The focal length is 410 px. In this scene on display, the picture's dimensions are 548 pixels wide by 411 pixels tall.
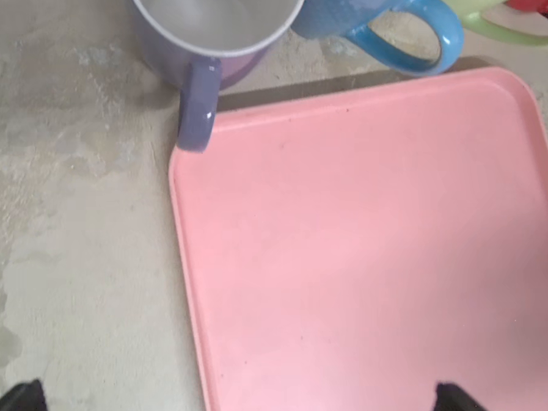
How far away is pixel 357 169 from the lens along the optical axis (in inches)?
10.97

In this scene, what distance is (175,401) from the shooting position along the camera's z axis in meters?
0.247

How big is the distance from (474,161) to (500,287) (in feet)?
0.267

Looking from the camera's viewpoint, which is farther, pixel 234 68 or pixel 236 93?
pixel 236 93

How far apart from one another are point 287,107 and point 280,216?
6.4 cm

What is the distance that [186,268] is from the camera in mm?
236

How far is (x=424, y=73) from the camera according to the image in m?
0.224

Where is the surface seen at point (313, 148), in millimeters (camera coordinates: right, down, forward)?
(24, -36, 270)

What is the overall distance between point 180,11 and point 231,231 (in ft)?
0.440

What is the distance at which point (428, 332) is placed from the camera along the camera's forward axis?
0.954ft

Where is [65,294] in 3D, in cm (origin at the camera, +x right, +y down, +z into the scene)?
(-11.7, 4.5, 23.0)

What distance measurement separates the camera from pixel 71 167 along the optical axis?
230 millimetres

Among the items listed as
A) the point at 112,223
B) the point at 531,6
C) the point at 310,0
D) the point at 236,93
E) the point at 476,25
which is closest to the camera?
the point at 310,0

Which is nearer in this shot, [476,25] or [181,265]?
[181,265]

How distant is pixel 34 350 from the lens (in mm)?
226

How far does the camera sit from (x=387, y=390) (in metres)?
0.282

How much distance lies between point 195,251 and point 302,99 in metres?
0.110

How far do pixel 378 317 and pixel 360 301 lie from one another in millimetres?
15

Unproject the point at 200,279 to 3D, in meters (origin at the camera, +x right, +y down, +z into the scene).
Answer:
(-0.045, 0.039, 0.249)

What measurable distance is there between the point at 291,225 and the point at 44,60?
178mm

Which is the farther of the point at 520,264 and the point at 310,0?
the point at 520,264

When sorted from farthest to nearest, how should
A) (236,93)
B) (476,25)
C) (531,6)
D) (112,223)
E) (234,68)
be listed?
(531,6), (476,25), (236,93), (112,223), (234,68)

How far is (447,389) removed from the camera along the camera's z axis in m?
0.098
